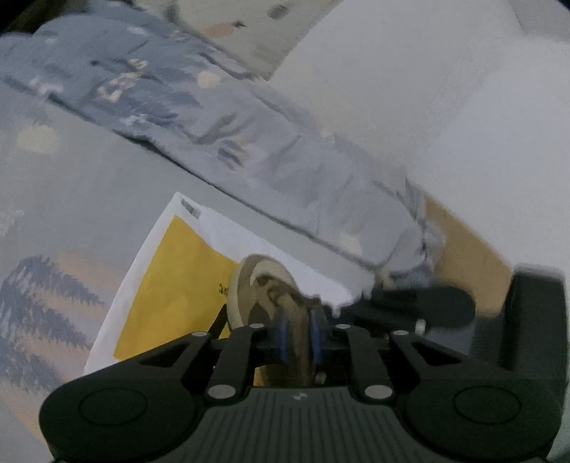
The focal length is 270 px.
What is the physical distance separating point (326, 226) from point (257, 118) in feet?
1.28

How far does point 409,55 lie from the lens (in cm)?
110.5

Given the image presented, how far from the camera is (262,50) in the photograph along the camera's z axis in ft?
3.02

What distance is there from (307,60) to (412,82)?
644mm

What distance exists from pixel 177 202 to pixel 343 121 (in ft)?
3.93

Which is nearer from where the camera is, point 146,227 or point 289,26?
point 146,227

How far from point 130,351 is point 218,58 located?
1.05 m

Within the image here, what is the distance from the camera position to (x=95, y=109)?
1.112 feet

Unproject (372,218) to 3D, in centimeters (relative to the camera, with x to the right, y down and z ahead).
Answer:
(25.8, -11.4, 92.6)

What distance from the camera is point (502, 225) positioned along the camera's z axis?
3.301 feet

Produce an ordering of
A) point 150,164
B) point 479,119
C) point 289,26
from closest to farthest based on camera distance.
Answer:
point 150,164 < point 289,26 < point 479,119

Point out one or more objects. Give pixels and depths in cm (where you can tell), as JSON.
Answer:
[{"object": "grey-blue printed bed sheet", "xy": [89, 199], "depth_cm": 22.0}, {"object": "brown shoe", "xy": [265, 285]}, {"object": "rumpled blue duvet", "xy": [249, 142], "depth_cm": 69.3}]

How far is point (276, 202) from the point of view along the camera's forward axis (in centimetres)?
66.0

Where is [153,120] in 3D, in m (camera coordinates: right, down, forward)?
(-0.324, -0.289, 0.475)

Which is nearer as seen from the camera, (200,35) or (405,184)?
(200,35)

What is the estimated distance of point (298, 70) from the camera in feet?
3.41

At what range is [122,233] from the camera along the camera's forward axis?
0.754 feet

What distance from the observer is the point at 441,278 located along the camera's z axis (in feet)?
3.66
